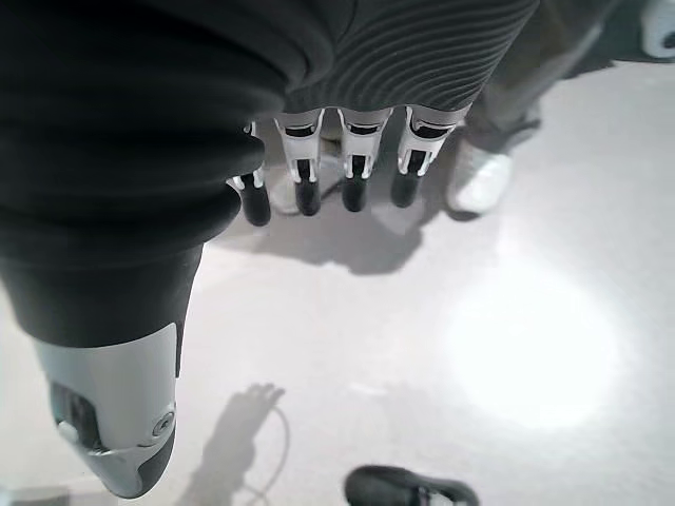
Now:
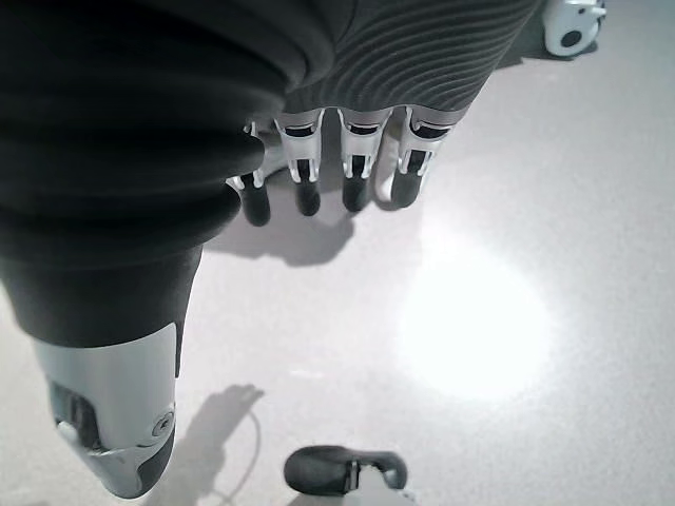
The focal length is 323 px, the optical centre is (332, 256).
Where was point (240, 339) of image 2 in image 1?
[301, 346]
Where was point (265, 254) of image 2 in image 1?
[329, 261]
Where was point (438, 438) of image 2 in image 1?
[513, 472]
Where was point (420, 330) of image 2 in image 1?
[494, 352]
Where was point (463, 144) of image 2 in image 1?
[545, 153]
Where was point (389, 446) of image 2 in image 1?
[459, 475]
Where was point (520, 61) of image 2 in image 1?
[611, 64]
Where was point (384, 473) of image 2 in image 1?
[454, 503]
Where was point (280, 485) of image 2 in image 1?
[338, 501]
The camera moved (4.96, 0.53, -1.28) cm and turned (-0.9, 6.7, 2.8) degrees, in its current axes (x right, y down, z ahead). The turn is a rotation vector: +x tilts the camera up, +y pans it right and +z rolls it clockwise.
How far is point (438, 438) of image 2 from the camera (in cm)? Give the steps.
In image 1: (513, 472)
Lens distortion: small
With the camera's turn undone = (513, 472) rotated by (0.9, -6.7, -2.8) degrees = (474, 445)
Parallax in x = 474 - 438 = 36 px
Pixels from centre = 474 - 332 = 142 px
Depth = (focal length * move right - pixels from centre * move ahead) / parallax = (323 * 4.96 - 142 * (-1.28)) / 36 = (1602.08 - (-181.76)) / 36 = 1783.84 / 36 = 49.6 cm
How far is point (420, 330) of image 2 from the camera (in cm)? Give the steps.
In image 1: (494, 352)
Lens distortion: small
With the camera's turn undone = (494, 352) rotated by (0.9, -6.7, -2.8) degrees = (453, 335)
Parallax in x = 453 - 420 = 33 px
Pixels from centre = 453 - 332 = 121 px
Depth = (focal length * move right - pixels from centre * move ahead) / parallax = (323 * 4.96 - 121 * (-1.28)) / 33 = (1602.08 - (-154.88)) / 33 = 1756.96 / 33 = 53.2 cm
